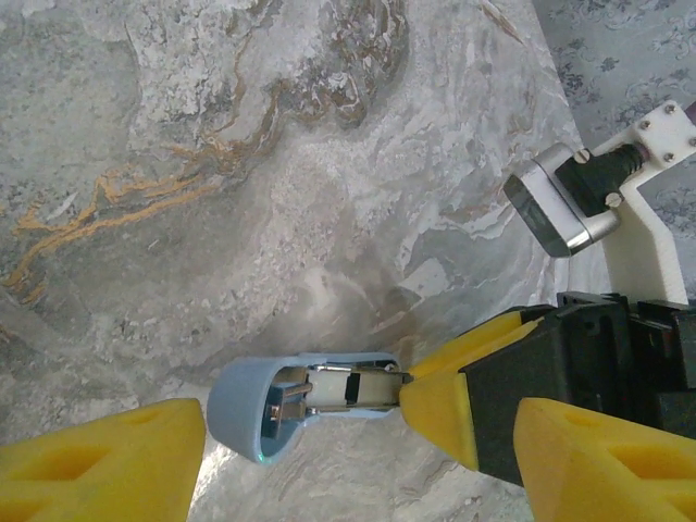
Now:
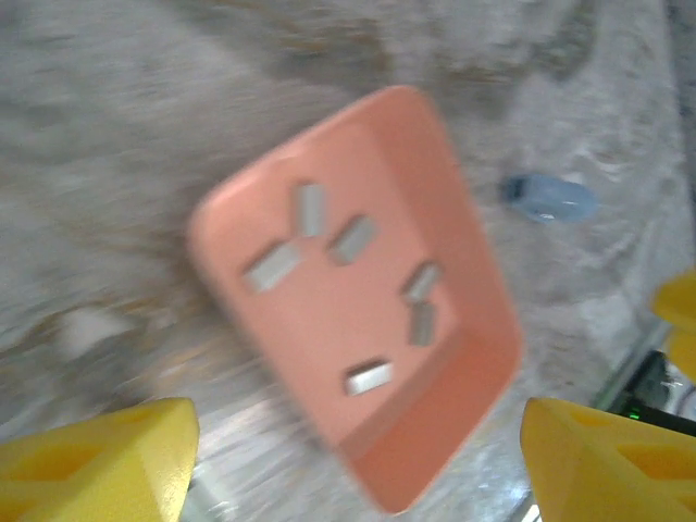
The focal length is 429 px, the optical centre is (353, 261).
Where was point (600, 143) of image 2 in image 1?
[458, 193]
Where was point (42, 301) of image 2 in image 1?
out of view
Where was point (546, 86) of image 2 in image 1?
[327, 150]
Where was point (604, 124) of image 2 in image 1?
[457, 162]
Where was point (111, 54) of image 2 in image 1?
out of view
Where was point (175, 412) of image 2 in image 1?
on the gripper
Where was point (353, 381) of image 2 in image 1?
out of view
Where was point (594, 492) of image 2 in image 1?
on the gripper
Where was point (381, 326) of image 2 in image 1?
out of view
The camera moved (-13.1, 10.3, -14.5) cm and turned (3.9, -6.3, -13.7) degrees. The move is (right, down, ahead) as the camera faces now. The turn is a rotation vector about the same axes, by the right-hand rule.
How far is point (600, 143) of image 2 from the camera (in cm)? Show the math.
In image 1: (458, 193)
Lens distortion: small
Corrected for the turn = (458, 193) rotated by (-3.9, 6.3, 13.7) degrees = (519, 254)
Shift in y = 254 - 143 = 111 px
Pixels from centre = 254 - 261 = -7 px
Depth = (focal length * move down - pixels from centre * move ahead) / shift = (429 * 10.3 - (-7) * (-14.5)) / 111 = (4418.7 - 101.5) / 111 = 4317.2 / 111 = 38.9 cm
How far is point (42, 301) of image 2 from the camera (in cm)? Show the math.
In image 1: out of view, so can't triangulate
Estimated depth ~ 15.9 cm
